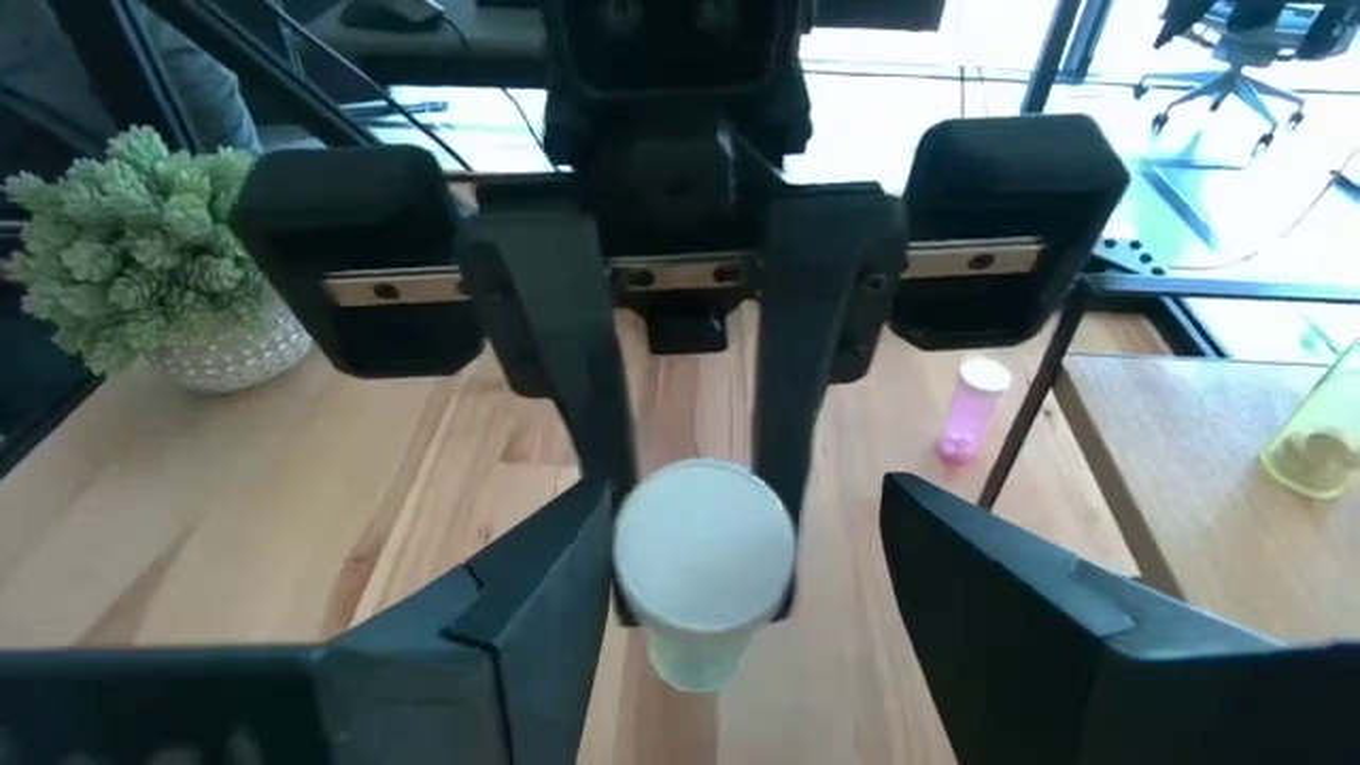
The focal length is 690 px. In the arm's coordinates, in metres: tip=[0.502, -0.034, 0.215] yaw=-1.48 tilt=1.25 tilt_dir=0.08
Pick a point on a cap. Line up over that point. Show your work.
Cap: at (702, 540)
Going straight down, the gripper lands at: (761, 501)
Offset right in the picture ~ -0.010 m
Offset up in the picture ~ -0.010 m
Picture right, in the arm's axes = (cos(yaw), sin(yaw)) = (cos(-1.48), sin(-1.48)) = (0.091, -0.996)
Picture up, in the arm's axes = (-sin(yaw), cos(yaw)) = (0.996, 0.091)
Move = offset right * picture right + offset up * picture up = -0.010 * (0.091, -0.996) + (-0.010) * (0.996, 0.091) = (-0.011, 0.009) m
Target = tip + move = (0.502, -0.034) + (-0.011, 0.009) = (0.491, -0.025) m
Distance to move = sqrt((-0.011)**2 + 0.009**2) = 0.014 m
Lined up to begin with (within 0.02 m)? 0.014 < 0.02, so yes
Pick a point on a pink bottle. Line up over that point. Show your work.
Pink bottle: at (978, 409)
Going straight down, the gripper lands at: (761, 501)
Offset right in the picture ~ 0.150 m
Offset up in the picture ~ 0.211 m
Picture right, in the arm's axes = (cos(yaw), sin(yaw)) = (cos(-1.48), sin(-1.48)) = (0.091, -0.996)
Picture up, in the arm's axes = (-sin(yaw), cos(yaw)) = (0.996, 0.091)
Move = offset right * picture right + offset up * picture up = 0.150 * (0.091, -0.996) + 0.211 * (0.996, 0.091) = (0.224, -0.130) m
Target = tip + move = (0.502, -0.034) + (0.224, -0.130) = (0.726, -0.164) m
Distance to move = sqrt(0.224**2 + (-0.130)**2) = 0.259 m
Lined up to begin with (within 0.02 m)? 0.259 >= 0.02, so no
